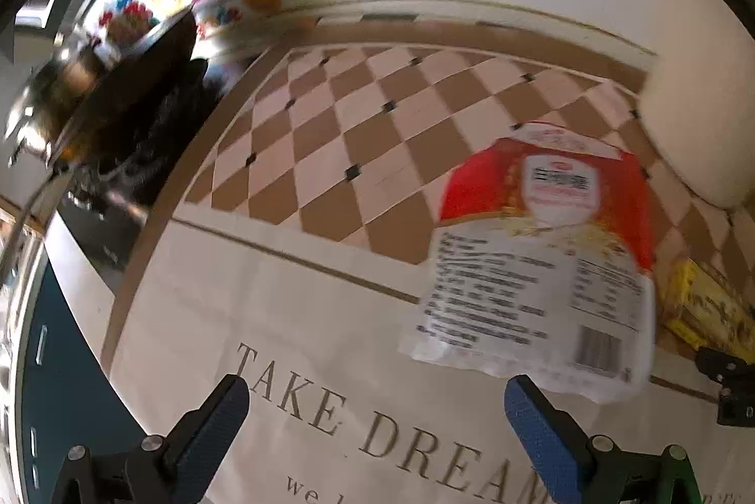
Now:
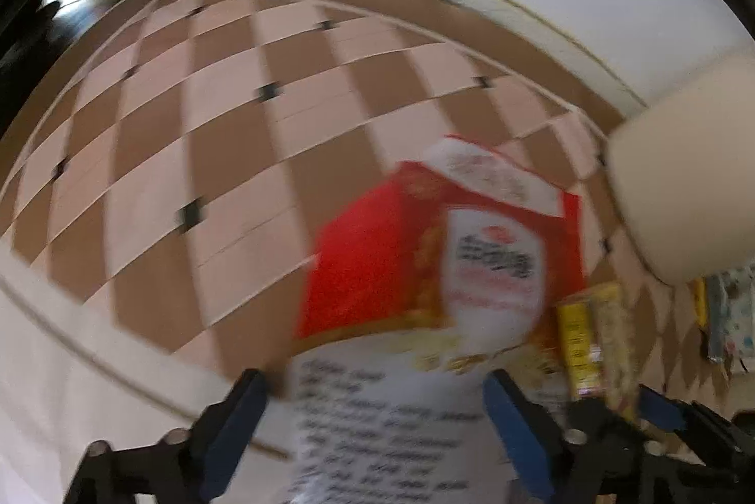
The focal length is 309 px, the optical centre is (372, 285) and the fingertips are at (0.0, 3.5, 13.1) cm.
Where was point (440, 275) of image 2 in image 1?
[521, 188]
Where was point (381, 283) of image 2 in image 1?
[484, 193]
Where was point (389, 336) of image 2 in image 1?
[490, 220]
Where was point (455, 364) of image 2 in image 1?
[531, 232]
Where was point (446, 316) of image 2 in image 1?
[527, 209]
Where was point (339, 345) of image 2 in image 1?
[460, 226]
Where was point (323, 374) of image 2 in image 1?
[451, 240]
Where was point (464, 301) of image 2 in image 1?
[538, 201]
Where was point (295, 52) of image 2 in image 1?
[400, 81]
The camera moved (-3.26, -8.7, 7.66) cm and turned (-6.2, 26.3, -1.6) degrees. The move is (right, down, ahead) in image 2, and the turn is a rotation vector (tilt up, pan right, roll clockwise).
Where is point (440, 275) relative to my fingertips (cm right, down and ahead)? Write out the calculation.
Match in image 1: (521, 188)
Lens distortion: too large to triangulate
Estimated depth ≈ 12.9 cm
Right of the camera = (x - centre x) × depth / focal length = (440 - 372) × 12.9 / 309 = 2.8 cm
Down from the camera = (y - centre y) × depth / focal length = (275 - 285) × 12.9 / 309 = -0.4 cm
From the fingertips = (right, down, depth) - fingertips = (2.8, -0.4, 12.9) - (0.0, 3.5, 13.1) = (2.8, -3.9, -0.2) cm
Is that point where the fingertips would close? no
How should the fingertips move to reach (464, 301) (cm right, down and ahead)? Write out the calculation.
Match in image 1: (538, 201)
Lens distortion: too large to triangulate
Estimated depth ≈ 12.7 cm
Right of the camera = (x - centre x) × depth / focal length = (464 - 372) × 12.7 / 309 = 3.8 cm
Down from the camera = (y - centre y) × depth / focal length = (301 - 285) × 12.7 / 309 = 0.7 cm
From the fingertips = (right, down, depth) - fingertips = (3.8, 0.7, 12.7) - (0.0, 3.5, 13.1) = (3.8, -2.8, -0.4) cm
Is that point where the fingertips would close? no
